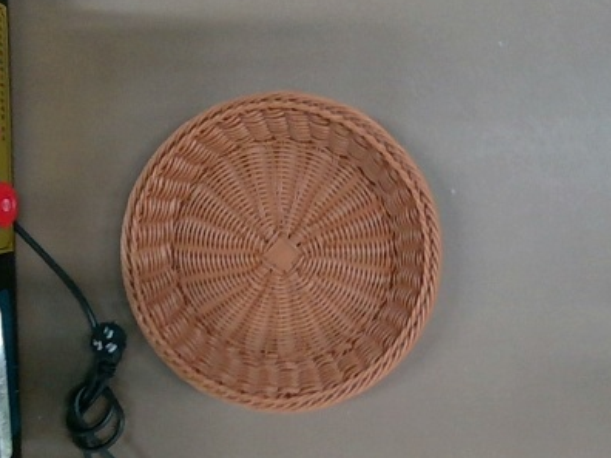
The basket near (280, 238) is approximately 11.4 inches in width.
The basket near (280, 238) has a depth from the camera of 22.8 inches.
